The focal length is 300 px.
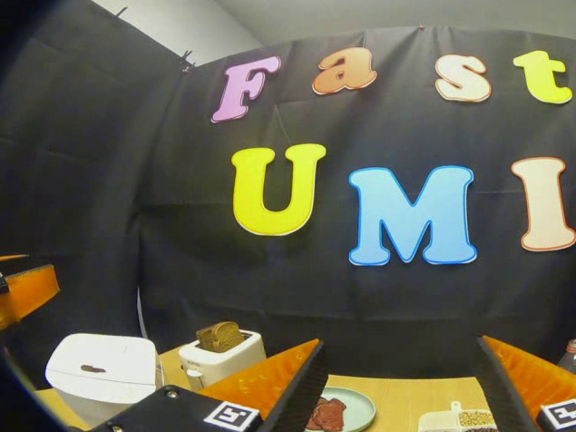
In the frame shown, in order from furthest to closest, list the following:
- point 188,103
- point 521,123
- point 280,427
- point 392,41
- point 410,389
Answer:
point 188,103 > point 392,41 > point 521,123 > point 410,389 > point 280,427

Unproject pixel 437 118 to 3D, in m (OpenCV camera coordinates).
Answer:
(0.413, -0.332, 0.724)

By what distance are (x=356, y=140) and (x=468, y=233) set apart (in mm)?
439

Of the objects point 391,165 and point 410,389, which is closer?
point 410,389

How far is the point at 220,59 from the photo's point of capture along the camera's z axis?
3.707 feet

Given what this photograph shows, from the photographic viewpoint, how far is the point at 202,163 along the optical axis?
1.01m

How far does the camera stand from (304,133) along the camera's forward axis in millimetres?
890

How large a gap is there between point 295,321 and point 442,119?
79.4cm

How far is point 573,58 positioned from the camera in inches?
20.97

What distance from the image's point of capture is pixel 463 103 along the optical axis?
700mm

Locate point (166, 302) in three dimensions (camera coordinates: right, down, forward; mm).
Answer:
(-493, 349, 998)

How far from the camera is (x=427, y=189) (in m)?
0.70

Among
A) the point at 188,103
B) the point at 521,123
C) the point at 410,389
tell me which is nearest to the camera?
the point at 410,389

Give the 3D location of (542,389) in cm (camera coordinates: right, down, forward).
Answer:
(8.4, 7.7, 5.7)

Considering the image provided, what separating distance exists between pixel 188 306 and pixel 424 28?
57.09 inches

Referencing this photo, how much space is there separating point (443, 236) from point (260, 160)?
23.93 inches

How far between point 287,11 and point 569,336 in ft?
9.12

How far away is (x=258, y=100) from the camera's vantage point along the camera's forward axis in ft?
3.28

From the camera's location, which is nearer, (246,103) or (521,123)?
(521,123)

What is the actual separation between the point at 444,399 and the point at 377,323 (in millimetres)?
293

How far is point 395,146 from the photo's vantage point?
76.1cm

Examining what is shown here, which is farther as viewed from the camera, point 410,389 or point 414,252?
point 414,252

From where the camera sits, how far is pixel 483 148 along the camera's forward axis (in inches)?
25.63
